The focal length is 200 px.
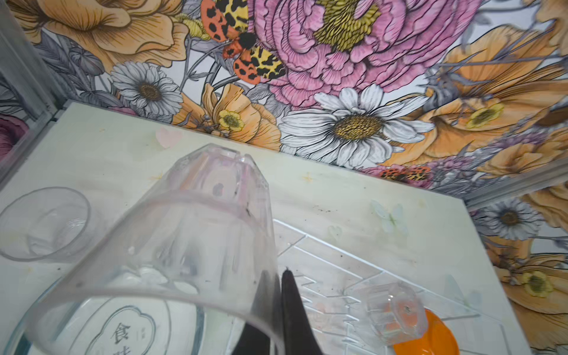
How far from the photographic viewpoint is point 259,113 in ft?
1.439

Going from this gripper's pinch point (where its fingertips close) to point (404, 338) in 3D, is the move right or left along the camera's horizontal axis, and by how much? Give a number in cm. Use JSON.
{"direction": "right", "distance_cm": 19.3}

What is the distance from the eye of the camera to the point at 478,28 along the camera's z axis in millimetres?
293

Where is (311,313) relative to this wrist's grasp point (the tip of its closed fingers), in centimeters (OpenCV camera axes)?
(6.4, 19.2, 26.9)

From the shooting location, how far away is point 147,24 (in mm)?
307

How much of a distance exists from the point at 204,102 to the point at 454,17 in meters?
0.434

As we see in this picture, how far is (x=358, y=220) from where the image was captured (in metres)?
0.496

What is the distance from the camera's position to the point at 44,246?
292 millimetres

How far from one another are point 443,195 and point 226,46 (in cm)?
75.8

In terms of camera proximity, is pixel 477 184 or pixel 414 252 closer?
pixel 414 252

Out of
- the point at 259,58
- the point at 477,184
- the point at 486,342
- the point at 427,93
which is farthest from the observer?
the point at 477,184

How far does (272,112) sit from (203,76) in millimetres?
148

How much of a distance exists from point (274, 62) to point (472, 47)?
314 mm

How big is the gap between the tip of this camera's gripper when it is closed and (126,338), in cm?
28.7

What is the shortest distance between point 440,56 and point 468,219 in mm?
564

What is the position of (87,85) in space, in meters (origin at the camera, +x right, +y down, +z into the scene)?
(-0.380, -0.160, 0.400)

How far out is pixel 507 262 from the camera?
0.600 m

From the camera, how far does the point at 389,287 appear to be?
0.319 meters

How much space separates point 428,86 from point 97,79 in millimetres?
632

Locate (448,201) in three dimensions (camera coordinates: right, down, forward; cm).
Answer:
(56.2, 9.3, 64.9)

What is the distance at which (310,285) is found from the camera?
38.5 cm

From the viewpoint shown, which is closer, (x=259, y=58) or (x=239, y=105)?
(x=259, y=58)

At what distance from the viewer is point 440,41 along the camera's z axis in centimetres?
30.9

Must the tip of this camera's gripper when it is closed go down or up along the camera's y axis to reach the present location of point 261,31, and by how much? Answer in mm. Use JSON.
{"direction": "up", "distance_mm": 253}

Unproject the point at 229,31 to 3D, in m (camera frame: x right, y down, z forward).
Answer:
(-0.074, -0.203, 0.310)

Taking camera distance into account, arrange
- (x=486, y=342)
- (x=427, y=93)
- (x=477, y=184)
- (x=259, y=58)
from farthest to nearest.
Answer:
1. (x=477, y=184)
2. (x=486, y=342)
3. (x=427, y=93)
4. (x=259, y=58)
